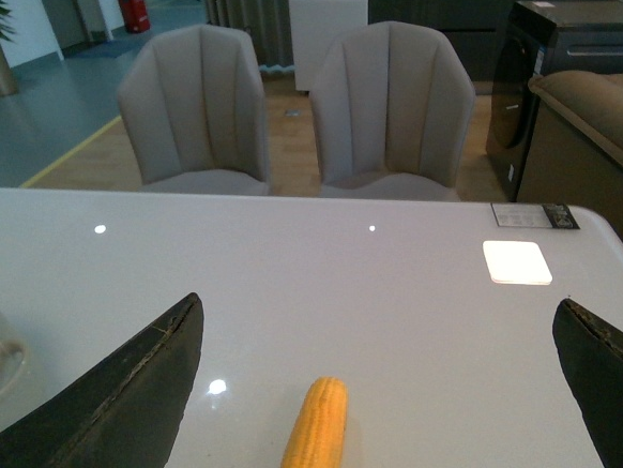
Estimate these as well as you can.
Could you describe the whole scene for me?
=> A glossy white table holds an orange-yellow, corn-shaped object near the front, with a dark gripper finger on each side of the view. Two grey upholstered chairs stand on the far side of the table. Behind them are a wood-look floor, a black appliance and a brown padded piece of furniture.
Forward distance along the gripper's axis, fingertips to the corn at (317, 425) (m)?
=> About 0.154 meters.
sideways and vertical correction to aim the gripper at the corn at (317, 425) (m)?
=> Correction is 0.031 meters to the left and 0.276 meters down.
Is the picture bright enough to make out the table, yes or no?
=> Yes
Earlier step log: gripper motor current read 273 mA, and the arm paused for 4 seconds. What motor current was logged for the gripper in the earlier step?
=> 273 mA
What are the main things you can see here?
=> White table, corn-shaped object, two chairs, black appliance, gripper fingers
